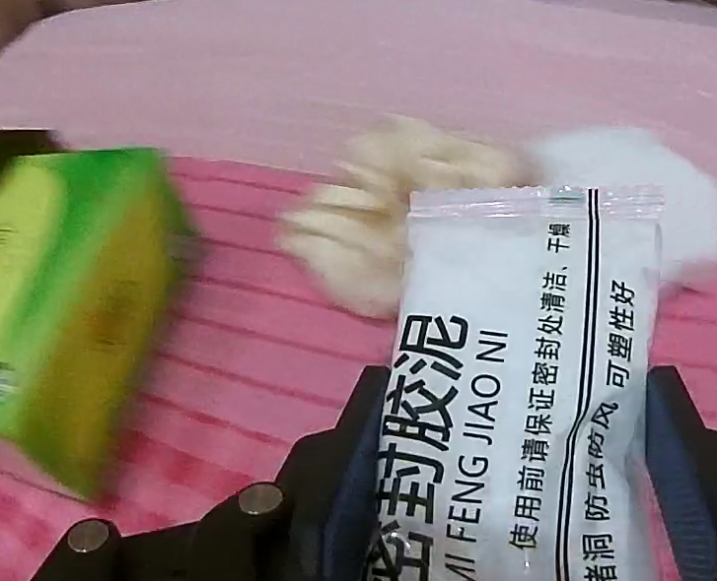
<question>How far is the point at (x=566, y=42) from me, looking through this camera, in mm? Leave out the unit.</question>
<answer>334</answer>
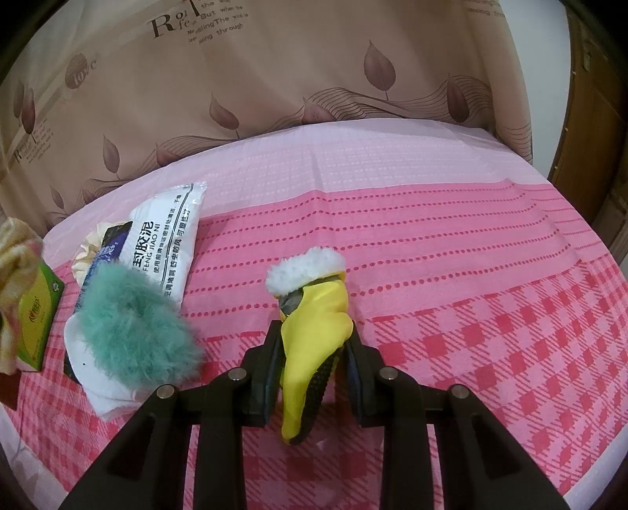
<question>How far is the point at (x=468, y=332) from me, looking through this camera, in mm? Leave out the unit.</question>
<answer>113</answer>
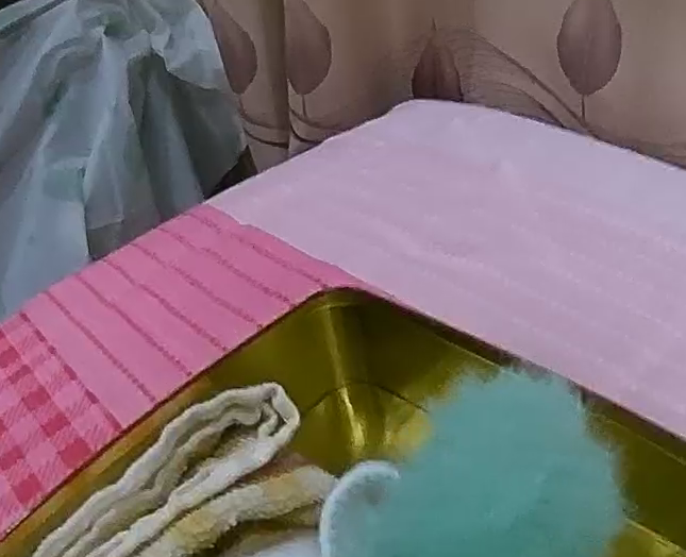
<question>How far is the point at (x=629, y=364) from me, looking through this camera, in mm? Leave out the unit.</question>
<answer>250</answer>
